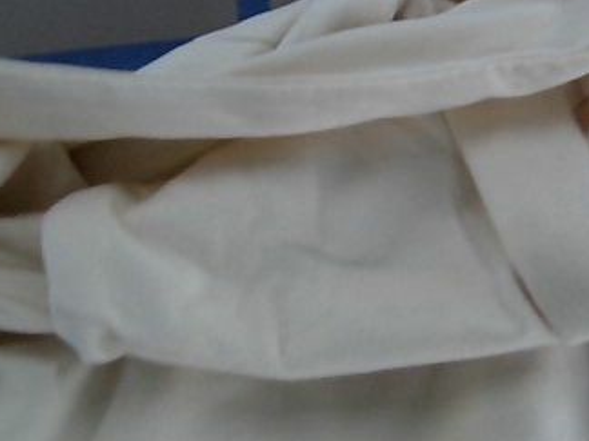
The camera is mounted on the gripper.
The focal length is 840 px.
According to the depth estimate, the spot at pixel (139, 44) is 258 millimetres from the camera.
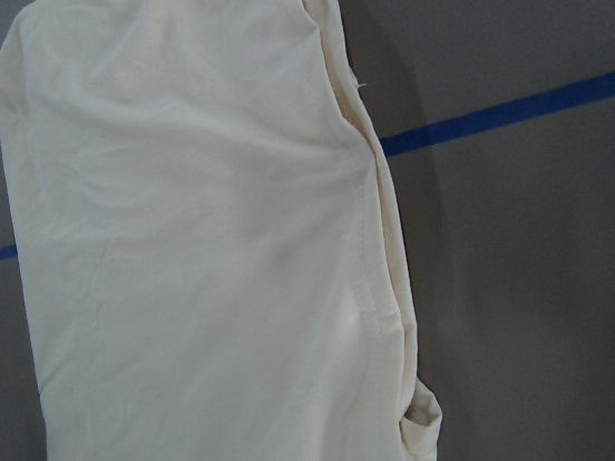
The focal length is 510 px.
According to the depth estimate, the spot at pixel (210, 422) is 313 millimetres from the camera.
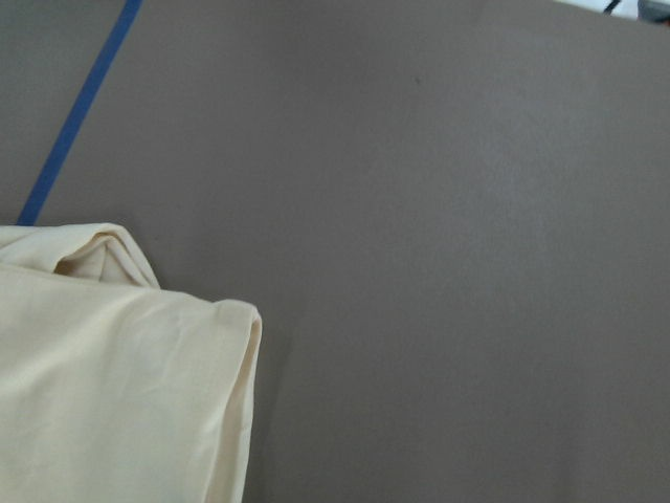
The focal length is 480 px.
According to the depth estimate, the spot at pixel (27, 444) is 235 millimetres from the camera.
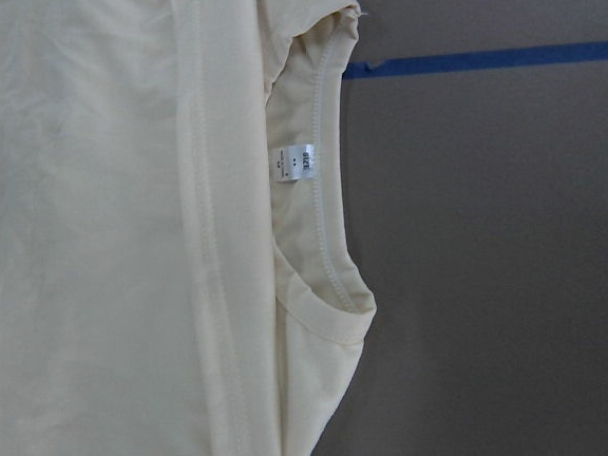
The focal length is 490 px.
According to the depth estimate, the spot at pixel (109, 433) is 293 millimetres from the camera.
